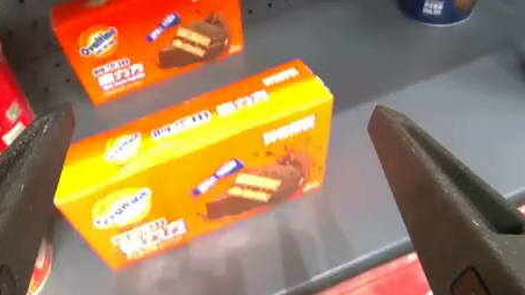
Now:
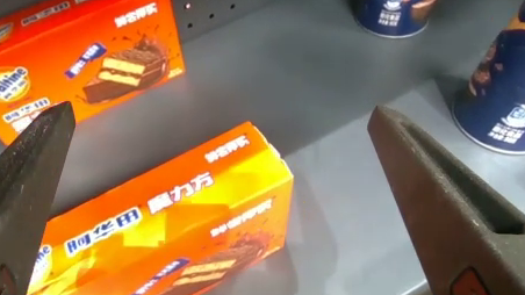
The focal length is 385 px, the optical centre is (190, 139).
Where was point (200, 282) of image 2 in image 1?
[249, 199]
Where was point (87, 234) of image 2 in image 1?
[169, 125]
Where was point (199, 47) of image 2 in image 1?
[256, 32]
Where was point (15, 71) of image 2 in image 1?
[108, 30]
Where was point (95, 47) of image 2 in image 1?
[173, 16]
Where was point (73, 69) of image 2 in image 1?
[153, 34]
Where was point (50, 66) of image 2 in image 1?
[135, 30]
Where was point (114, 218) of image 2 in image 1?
[190, 117]
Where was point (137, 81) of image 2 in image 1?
[203, 53]
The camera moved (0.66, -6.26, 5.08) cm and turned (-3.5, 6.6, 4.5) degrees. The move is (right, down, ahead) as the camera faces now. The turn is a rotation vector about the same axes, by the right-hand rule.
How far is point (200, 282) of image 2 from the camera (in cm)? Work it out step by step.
In image 1: (249, 199)
Lens distortion: small
Corrected for the turn = (249, 199) rotated by (3.5, -6.6, -4.5) degrees = (207, 172)
Parallax in y = 172 - 282 = -110 px
Pixels from centre = 172 - 139 = 33 px
Depth = (focal length * move down - pixels from centre * move ahead) / parallax = (385 * (-6.26) - 33 * 5.08) / (-110) = (-2410.1 - 167.64) / (-110) = -2577.74 / (-110) = 23.4 cm
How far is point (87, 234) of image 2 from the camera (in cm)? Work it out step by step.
In image 1: (169, 125)
Lens distortion: small
Corrected for the turn = (169, 125) rotated by (3.5, -6.6, -4.5) degrees = (122, 105)
Parallax in y = 105 - 234 = -129 px
Pixels from centre = 105 - 139 = -34 px
Depth = (focal length * move down - pixels from centre * move ahead) / parallax = (385 * (-6.26) - (-34) * 5.08) / (-129) = (-2410.1 - (-172.72)) / (-129) = -2237.38 / (-129) = 17.3 cm
